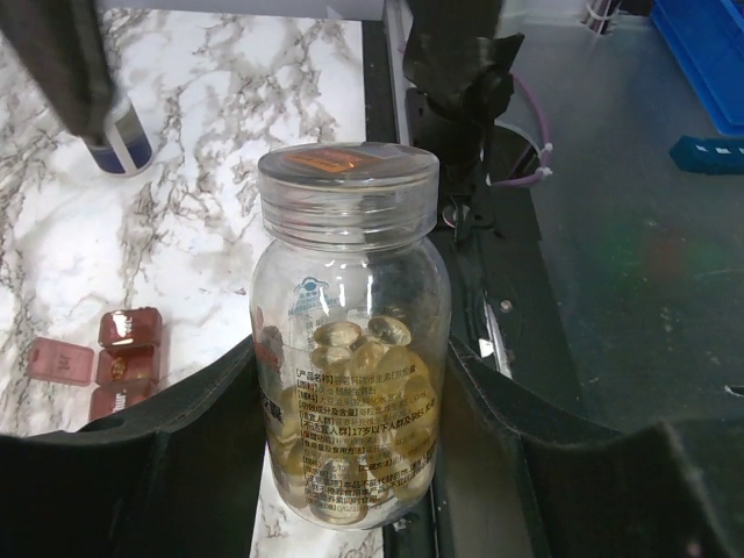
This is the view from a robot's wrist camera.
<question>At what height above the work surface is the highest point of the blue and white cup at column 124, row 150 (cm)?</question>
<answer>6.4 cm.</answer>
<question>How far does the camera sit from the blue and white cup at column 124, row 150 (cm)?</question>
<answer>40.4 cm.</answer>
